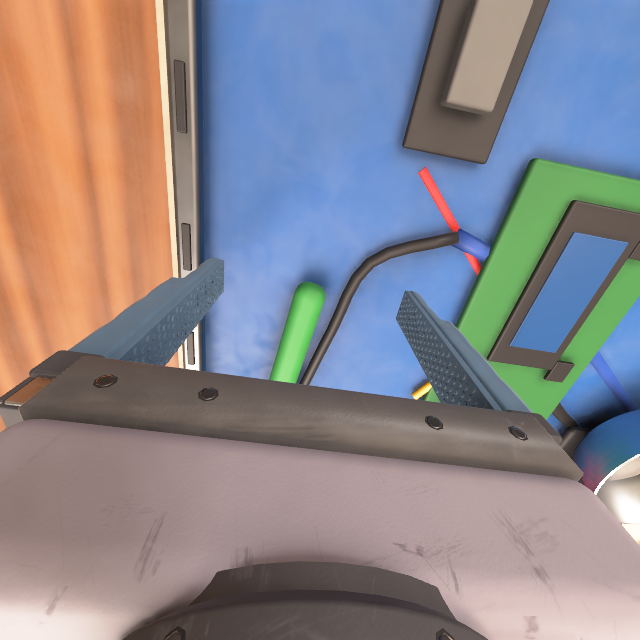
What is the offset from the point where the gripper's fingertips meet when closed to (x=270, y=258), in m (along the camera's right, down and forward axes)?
(-0.036, -0.029, 0.026)

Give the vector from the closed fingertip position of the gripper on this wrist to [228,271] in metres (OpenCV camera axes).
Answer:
(-0.072, -0.019, 0.031)

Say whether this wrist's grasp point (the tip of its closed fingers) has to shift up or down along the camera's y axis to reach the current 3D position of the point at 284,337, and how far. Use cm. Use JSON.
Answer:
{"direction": "down", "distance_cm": 3.6}

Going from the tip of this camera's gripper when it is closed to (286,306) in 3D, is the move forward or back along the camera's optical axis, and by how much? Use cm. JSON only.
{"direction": "forward", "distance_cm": 4.6}

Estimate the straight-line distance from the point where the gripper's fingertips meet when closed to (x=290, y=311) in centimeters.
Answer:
3.9

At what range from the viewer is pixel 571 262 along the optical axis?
0.715ft

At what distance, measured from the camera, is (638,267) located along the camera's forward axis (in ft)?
0.75

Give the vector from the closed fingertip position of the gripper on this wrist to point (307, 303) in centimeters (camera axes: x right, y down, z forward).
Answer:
(-0.6, 0.8, 2.1)

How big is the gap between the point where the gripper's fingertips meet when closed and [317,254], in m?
0.04

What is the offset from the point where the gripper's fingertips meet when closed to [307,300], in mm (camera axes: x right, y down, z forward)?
(-6, 6, 19)

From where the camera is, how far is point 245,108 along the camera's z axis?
0.19m

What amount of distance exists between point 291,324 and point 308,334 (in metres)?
0.02

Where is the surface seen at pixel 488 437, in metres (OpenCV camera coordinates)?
(0.044, 0.031, 0.074)

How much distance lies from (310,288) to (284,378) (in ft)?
0.30

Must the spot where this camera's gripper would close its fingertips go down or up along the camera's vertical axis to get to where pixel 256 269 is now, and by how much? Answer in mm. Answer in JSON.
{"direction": "up", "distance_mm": 21}

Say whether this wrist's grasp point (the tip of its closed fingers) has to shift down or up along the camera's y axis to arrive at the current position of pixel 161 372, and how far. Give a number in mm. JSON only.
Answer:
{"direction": "down", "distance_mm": 35}

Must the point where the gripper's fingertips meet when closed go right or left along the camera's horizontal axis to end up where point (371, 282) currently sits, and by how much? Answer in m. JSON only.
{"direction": "right", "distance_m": 0.048}

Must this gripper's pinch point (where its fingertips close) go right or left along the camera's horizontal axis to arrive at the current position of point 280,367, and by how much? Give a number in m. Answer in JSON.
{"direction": "left", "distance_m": 0.032}

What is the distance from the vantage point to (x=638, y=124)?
7.58 inches

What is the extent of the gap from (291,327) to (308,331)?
1.5 centimetres
